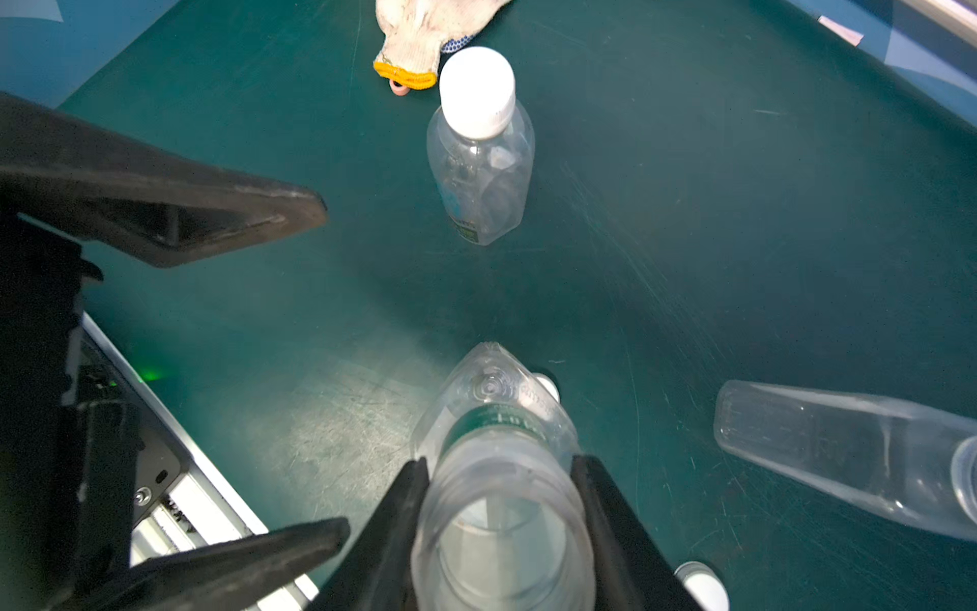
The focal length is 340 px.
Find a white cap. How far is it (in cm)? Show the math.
Position in the image: (476, 85)
Endpoints: (440, 93), (514, 93)
Size in the image = 514 − 440 = 74 px
Real size ≈ 3.9 cm
Depth = focal length × real size ÷ size in the image = 340 × 3.9 ÷ 74 = 17.9 cm
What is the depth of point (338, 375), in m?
0.309
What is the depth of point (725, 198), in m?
0.343
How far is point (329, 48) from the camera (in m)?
0.372
